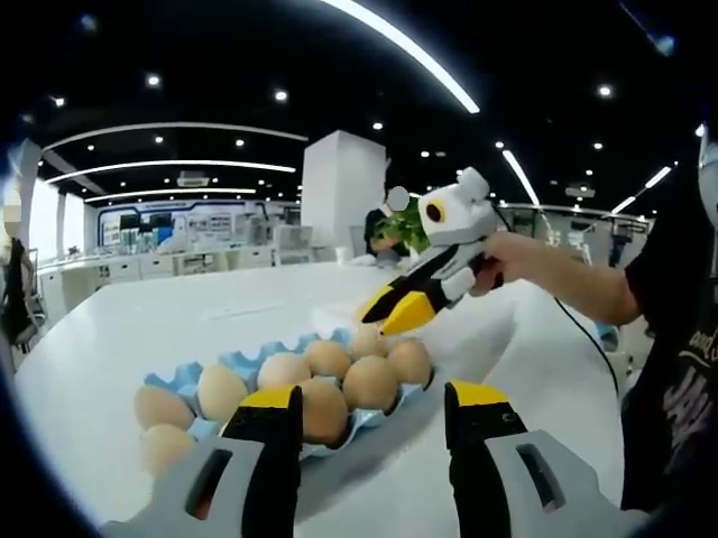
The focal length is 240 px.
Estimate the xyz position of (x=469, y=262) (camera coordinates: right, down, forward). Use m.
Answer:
(0.098, -0.012, 0.215)

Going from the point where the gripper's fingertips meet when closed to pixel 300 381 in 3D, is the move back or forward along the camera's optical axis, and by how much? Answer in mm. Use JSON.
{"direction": "forward", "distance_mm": 26}

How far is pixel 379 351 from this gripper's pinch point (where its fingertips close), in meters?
0.10

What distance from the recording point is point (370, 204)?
12.342 feet

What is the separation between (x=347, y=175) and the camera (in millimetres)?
3422

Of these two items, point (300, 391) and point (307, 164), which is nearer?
point (300, 391)

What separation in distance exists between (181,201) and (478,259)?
23.399ft

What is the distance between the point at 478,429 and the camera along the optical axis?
0.06m

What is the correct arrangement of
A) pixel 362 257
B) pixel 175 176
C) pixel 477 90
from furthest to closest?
pixel 175 176 → pixel 477 90 → pixel 362 257

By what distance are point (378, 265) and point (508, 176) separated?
5378mm

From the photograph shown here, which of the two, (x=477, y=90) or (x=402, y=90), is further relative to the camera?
(x=402, y=90)

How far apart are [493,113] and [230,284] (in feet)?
12.40

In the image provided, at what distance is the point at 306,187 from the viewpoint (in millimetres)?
3897

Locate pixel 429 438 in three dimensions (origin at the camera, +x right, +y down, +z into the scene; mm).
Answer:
(46, 124, 146)

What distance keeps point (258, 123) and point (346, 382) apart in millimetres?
4231

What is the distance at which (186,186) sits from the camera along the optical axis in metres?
4.67

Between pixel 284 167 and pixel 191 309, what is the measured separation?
17.716 ft

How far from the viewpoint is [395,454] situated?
13.2cm

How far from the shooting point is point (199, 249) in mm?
2477

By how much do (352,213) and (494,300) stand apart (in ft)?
10.56

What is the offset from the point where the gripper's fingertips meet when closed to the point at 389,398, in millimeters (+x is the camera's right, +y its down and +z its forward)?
(18, 36, 26)

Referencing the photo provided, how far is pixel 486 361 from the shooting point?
256 millimetres

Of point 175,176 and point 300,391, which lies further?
point 175,176

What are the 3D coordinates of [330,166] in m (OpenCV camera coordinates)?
(-0.580, -1.678, 3.391)

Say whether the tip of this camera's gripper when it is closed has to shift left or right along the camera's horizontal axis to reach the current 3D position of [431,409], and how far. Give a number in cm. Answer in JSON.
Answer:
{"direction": "right", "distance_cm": 5.8}

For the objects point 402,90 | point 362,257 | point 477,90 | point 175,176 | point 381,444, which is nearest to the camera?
point 381,444

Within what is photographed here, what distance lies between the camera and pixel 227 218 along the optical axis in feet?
18.36
